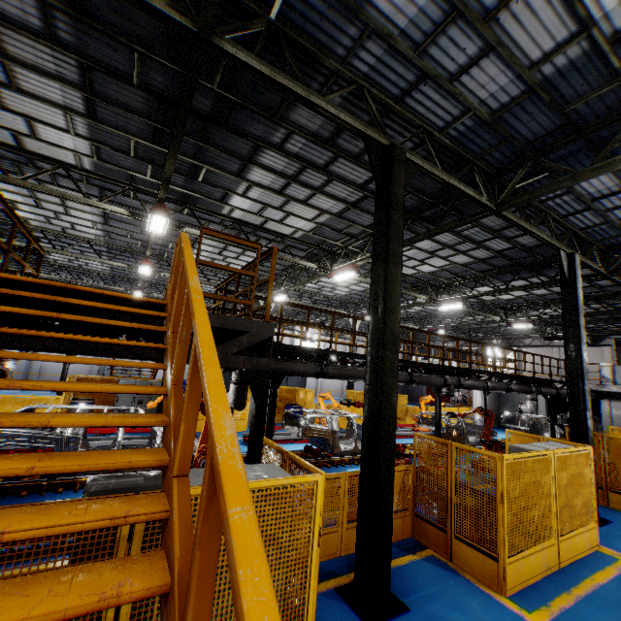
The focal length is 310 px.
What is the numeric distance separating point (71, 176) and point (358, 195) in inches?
360

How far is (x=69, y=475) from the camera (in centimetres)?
790

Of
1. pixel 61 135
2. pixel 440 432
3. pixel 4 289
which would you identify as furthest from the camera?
pixel 440 432

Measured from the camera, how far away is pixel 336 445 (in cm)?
1159

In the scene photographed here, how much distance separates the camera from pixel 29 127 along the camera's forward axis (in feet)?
27.1

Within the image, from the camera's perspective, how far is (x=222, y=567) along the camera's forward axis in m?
3.18

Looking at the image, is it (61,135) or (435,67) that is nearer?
(435,67)

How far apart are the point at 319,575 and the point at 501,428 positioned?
89.5ft

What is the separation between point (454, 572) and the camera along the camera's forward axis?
19.0 ft

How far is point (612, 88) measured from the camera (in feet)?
19.2

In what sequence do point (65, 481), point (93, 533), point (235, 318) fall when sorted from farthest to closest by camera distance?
point (65, 481)
point (235, 318)
point (93, 533)

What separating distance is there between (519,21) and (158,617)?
29.6 feet

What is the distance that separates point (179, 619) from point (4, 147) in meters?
12.9

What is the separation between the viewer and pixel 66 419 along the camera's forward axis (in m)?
2.10

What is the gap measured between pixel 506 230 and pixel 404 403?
14.9 metres

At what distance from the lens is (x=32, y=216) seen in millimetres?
14242

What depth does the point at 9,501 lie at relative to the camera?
6934 mm

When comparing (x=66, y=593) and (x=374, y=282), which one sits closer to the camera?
(x=66, y=593)

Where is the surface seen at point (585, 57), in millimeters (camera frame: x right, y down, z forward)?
(4758, -4372, 5371)

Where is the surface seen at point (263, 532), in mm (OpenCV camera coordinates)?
(-521, 2453, 3436)

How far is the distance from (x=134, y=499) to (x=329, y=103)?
6.26 metres

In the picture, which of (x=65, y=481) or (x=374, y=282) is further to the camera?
(x=65, y=481)

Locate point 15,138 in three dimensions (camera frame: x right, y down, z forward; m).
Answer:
(-8.33, -4.85, 8.75)
